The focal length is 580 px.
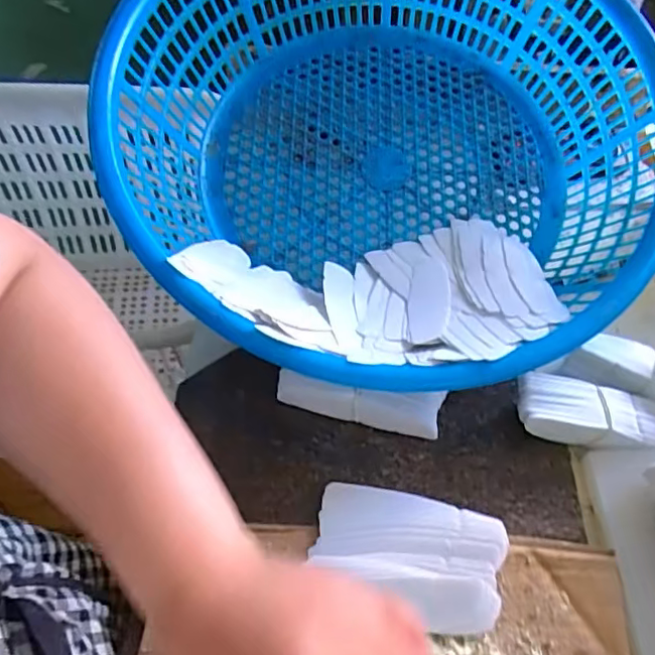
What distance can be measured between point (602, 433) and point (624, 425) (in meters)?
0.022

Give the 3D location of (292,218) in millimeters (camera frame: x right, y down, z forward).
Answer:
(-35, -117, 619)

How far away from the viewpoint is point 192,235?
0.558 meters

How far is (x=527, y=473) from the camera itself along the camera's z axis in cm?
48.4

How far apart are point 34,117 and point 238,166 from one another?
497 mm

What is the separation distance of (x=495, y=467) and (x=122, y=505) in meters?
0.322

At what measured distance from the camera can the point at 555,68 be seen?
0.645 meters

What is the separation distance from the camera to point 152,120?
56.7 centimetres

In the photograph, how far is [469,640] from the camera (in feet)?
1.339

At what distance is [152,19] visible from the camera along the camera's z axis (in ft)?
1.860

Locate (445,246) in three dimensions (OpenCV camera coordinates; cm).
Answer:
(12.5, -8.5, 59.6)

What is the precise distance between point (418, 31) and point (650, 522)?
0.602 m

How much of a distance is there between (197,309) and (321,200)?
0.235m

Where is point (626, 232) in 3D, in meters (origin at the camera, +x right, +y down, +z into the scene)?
(0.276, -0.088, 0.513)

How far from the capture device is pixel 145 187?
521 millimetres

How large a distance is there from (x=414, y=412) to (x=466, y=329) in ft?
0.271

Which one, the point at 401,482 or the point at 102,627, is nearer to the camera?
the point at 102,627

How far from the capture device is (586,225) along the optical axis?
57.5 centimetres

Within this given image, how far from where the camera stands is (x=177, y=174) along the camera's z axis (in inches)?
22.46

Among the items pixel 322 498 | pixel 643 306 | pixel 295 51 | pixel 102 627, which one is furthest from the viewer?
pixel 295 51

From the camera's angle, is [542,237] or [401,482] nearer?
[401,482]

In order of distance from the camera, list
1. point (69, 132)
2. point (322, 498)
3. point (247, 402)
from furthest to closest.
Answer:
point (69, 132), point (247, 402), point (322, 498)

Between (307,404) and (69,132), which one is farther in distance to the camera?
(69,132)
